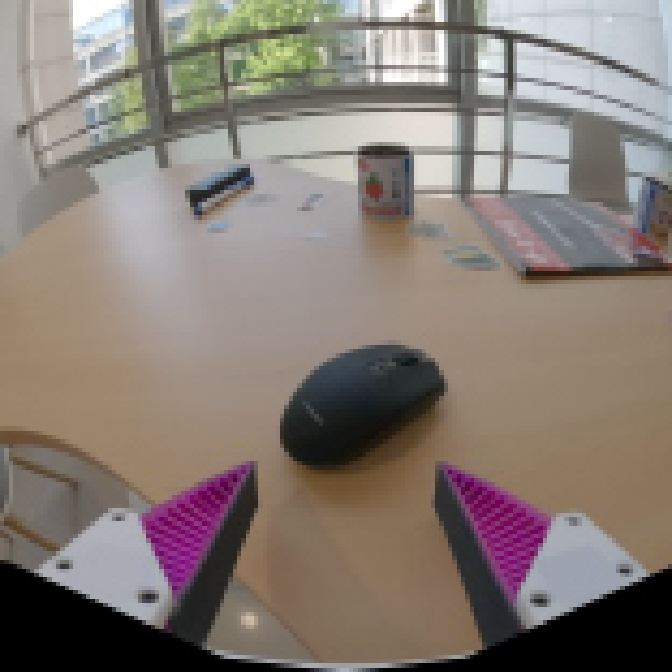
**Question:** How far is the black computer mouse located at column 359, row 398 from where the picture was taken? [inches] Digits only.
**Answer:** 8.4

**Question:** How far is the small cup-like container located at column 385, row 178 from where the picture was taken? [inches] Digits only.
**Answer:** 16.5

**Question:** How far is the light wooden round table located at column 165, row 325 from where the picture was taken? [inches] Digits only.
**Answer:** 13.2

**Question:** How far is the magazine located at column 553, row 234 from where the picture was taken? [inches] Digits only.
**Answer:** 15.7

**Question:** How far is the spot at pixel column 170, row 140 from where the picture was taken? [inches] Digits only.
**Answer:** 62.4

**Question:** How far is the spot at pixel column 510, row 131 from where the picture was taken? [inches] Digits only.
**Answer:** 57.4

